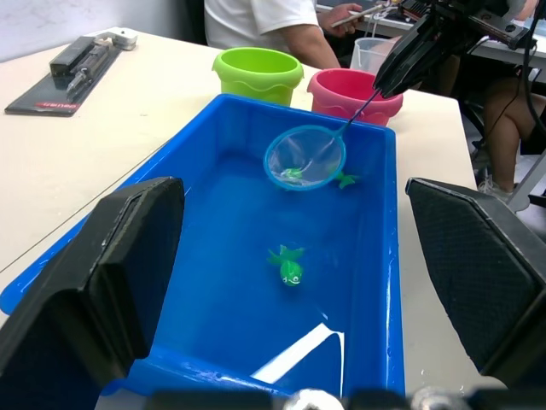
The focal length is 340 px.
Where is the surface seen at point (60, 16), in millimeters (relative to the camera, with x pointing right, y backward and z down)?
(-425, -663, -371)

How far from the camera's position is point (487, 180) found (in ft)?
4.68

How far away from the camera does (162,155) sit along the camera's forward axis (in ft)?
0.86

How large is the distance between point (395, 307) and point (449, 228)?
116 mm

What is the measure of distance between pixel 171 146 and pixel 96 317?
0.23 metres

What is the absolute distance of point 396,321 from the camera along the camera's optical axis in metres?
0.17

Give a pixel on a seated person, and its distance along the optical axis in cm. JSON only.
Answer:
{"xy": [273, 20], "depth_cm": 84.5}

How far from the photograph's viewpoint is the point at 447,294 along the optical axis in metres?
0.08

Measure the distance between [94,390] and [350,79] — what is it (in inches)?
17.45

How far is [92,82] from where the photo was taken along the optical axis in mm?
541

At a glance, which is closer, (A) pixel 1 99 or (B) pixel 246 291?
(B) pixel 246 291

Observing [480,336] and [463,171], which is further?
[463,171]

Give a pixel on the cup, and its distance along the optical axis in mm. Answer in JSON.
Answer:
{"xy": [371, 54], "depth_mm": 459}

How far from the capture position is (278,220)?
12.31 inches

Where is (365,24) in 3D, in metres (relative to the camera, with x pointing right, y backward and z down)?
(0.310, -1.122, -0.600)

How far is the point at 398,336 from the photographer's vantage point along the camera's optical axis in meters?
0.17

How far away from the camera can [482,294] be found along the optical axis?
0.07 m

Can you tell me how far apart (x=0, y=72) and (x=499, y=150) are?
151.5 cm

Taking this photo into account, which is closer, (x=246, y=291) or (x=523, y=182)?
(x=246, y=291)

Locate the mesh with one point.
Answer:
[293,174]
